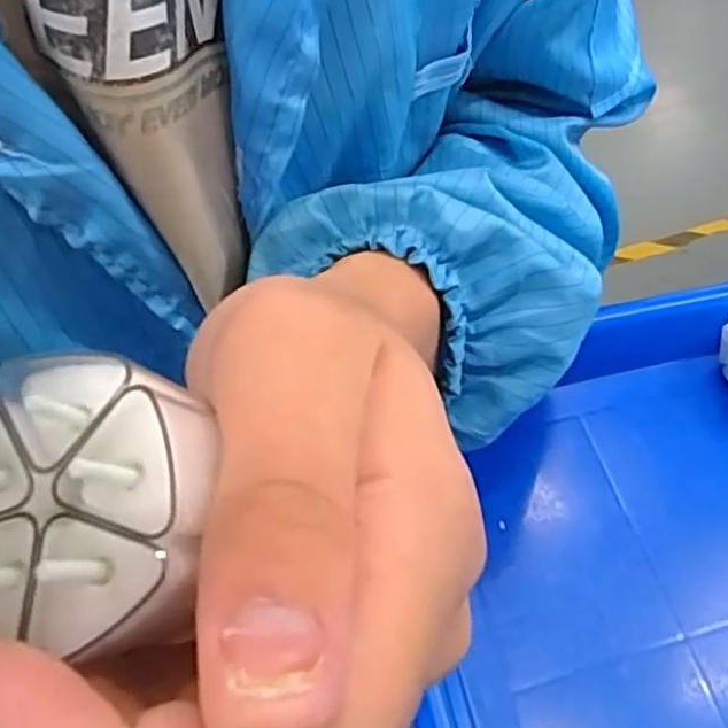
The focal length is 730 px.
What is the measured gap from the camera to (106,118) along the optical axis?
0.17 metres

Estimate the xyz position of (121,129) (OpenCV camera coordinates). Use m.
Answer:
(-0.055, -0.055, 0.169)

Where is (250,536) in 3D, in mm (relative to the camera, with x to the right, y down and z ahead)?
(-14, 21, 97)

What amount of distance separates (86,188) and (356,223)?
0.227ft

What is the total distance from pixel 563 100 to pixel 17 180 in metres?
0.21

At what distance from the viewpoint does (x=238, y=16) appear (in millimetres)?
166

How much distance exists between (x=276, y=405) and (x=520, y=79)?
22.6cm

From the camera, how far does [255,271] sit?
0.711 ft

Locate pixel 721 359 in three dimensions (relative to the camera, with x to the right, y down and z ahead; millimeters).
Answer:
(152, -3, 298)

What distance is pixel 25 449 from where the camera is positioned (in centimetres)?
10.4

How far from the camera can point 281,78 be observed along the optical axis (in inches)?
6.97

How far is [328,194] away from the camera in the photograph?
202mm

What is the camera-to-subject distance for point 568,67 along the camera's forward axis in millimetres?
269

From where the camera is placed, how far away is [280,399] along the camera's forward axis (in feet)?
0.37

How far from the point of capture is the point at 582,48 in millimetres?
268
